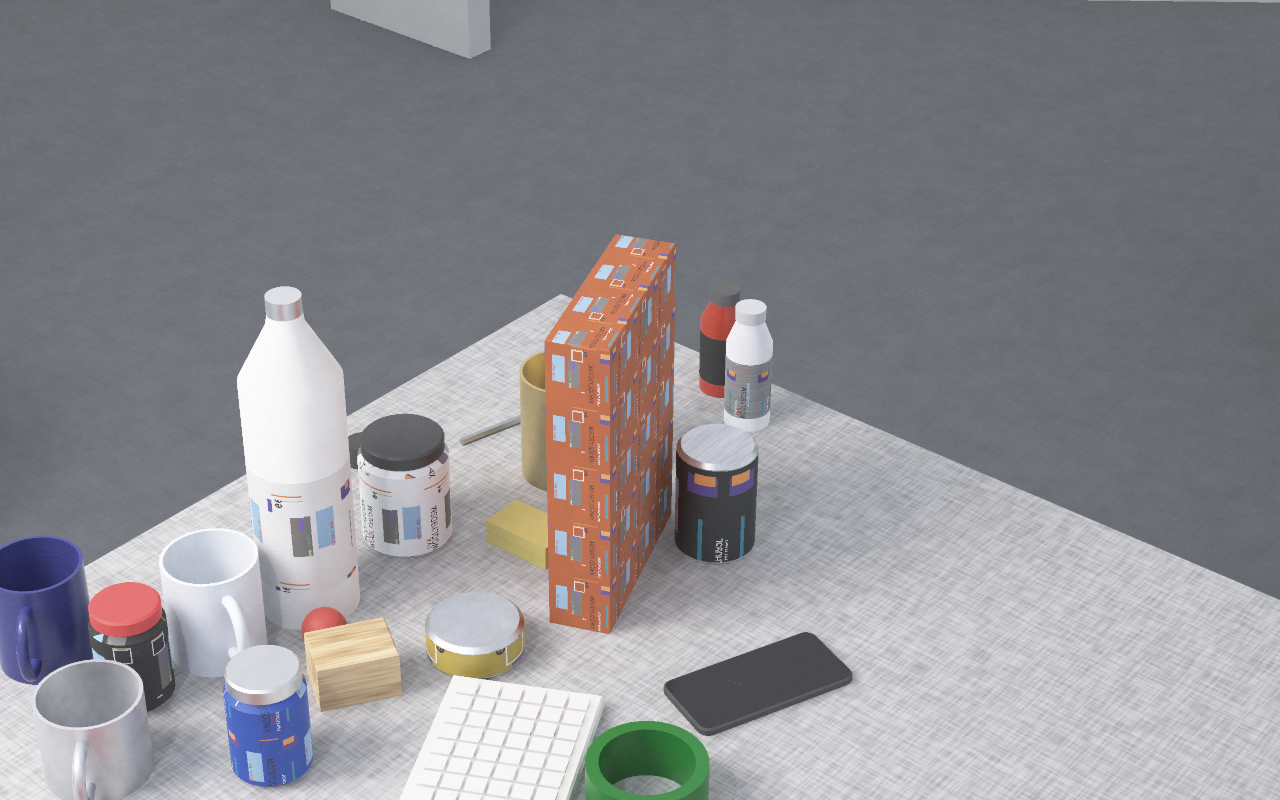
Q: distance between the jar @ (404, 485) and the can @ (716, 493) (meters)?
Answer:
0.3 m
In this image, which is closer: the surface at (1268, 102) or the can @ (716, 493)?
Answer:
the can @ (716, 493)
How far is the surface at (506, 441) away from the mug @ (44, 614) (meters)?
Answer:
0.5 m
